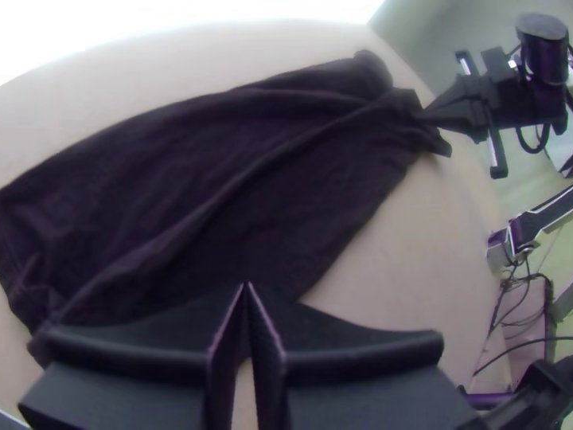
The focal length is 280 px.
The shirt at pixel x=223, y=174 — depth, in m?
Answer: ~0.260 metres
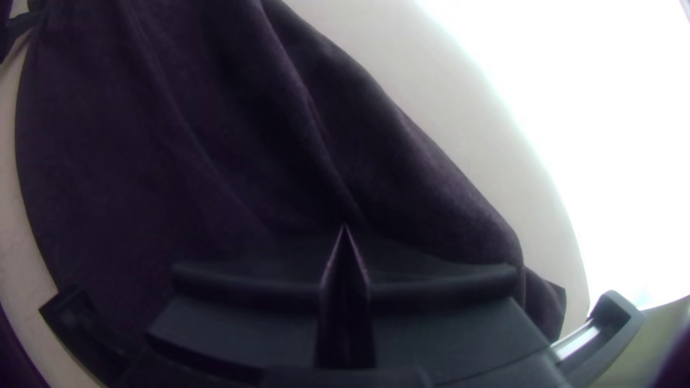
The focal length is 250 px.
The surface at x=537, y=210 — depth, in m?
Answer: ~0.143 metres
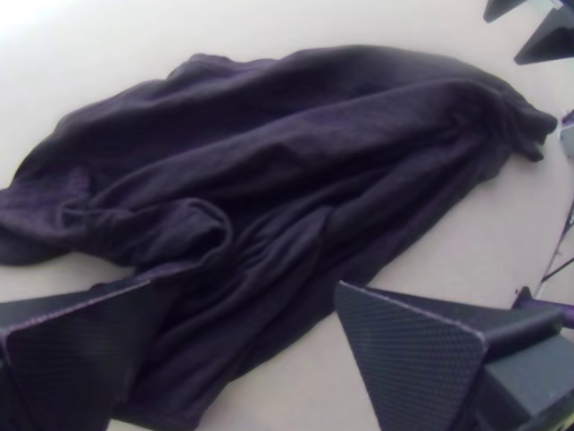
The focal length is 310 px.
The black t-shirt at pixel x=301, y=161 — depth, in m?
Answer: ~0.228 metres
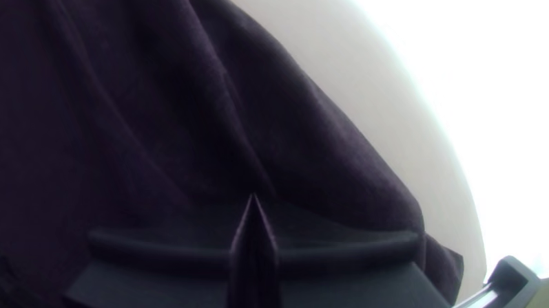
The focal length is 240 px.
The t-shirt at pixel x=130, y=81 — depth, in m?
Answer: ~0.106 metres
